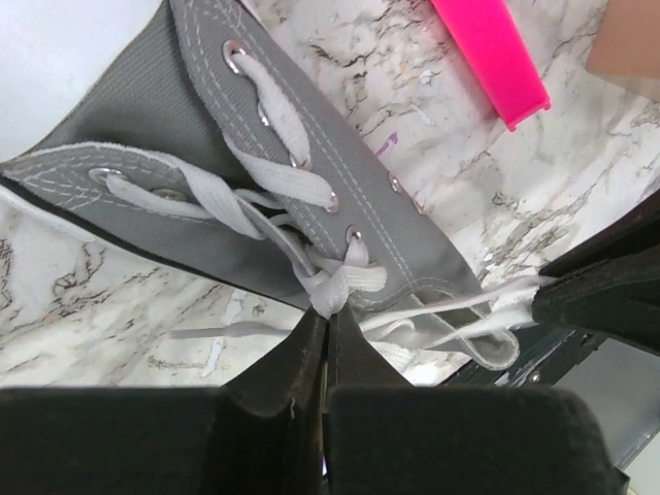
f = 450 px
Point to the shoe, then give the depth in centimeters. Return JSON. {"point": [169, 124], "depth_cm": 11.8}
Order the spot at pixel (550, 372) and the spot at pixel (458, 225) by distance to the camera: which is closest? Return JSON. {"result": "spot at pixel (458, 225)"}
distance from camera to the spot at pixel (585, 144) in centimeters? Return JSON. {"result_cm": 30.5}
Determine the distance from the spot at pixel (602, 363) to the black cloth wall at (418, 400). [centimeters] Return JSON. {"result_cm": null}
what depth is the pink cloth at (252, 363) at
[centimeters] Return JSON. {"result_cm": null}
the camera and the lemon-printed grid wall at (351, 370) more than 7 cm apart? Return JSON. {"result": null}
